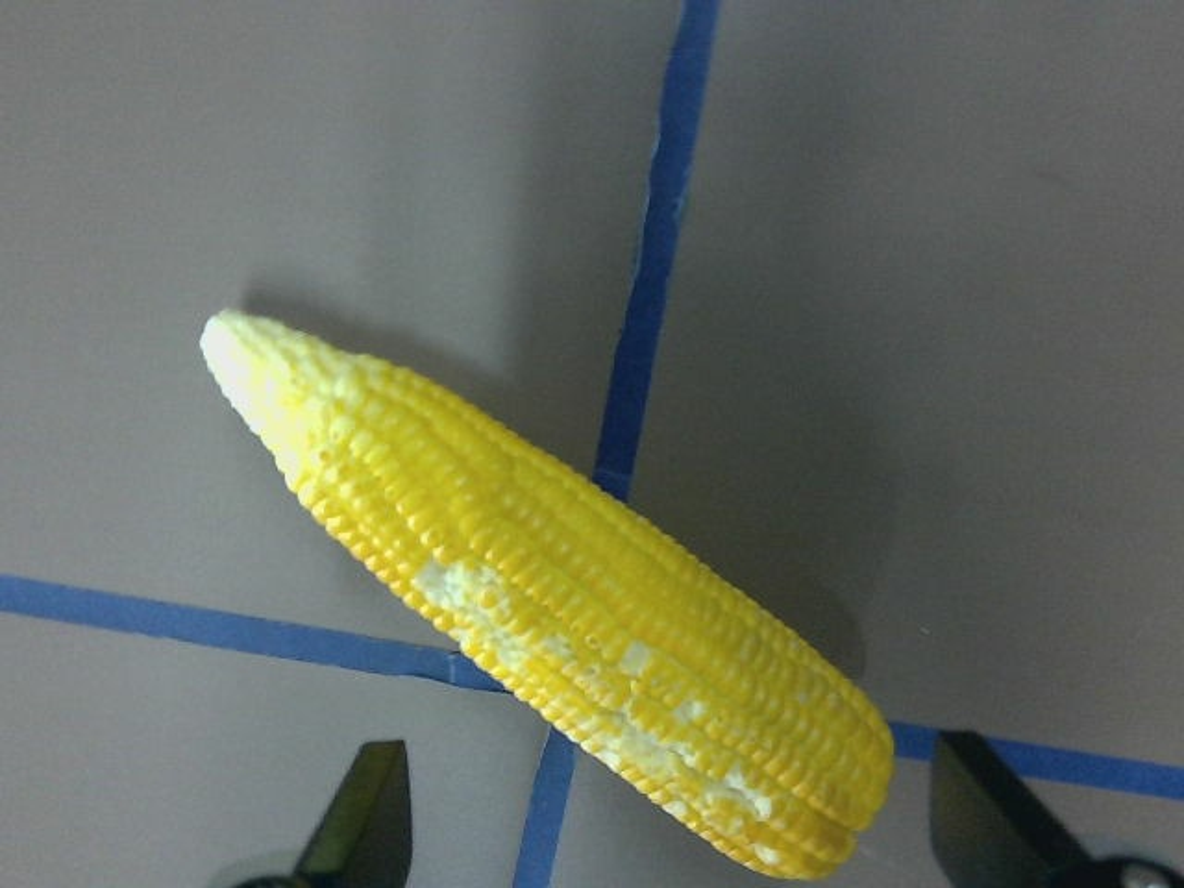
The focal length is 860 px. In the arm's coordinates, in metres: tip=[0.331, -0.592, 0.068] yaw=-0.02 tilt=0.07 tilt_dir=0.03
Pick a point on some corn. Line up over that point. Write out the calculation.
Corn: at (648, 657)
Going straight down, the gripper lands at: (649, 708)
Error right in the picture ≈ 0.000 m
Error up in the picture ≈ 0.010 m
Picture right, in the arm's axes = (cos(yaw), sin(yaw)) = (cos(-0.02), sin(-0.02)) = (1.000, -0.020)
Picture up, in the arm's axes = (-sin(yaw), cos(yaw)) = (0.020, 1.000)
Move = error right × picture right + error up × picture up = 0.000 × (1.000, -0.020) + 0.010 × (0.020, 1.000) = (0.000, 0.010) m
New position = tip + move = (0.331, -0.592) + (0.000, 0.010) = (0.331, -0.582) m
Distance to move = √(0.000² + 0.010²) = 0.010 m
Lined up to begin with (within 0.02 m)? 0.010 < 0.02, so yes
